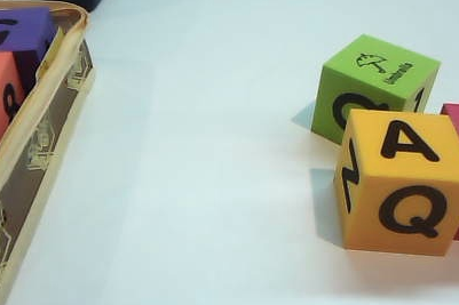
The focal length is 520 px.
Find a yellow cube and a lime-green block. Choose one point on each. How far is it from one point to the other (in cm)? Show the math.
Yellow cube: pixel (406, 182), depth ~ 22.9 cm
Lime-green block: pixel (376, 73), depth ~ 29.5 cm
Gap across the image ~ 5.5 cm
Depth gap = 29.5 - 22.9 = 6.6 cm
Total distance = sqrt(gap across the image**2 + depth gap**2) = sqrt(5.5**2 + 6.6**2) = 8.6 cm
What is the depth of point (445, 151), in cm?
24.2
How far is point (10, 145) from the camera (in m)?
0.24
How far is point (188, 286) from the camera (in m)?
0.24
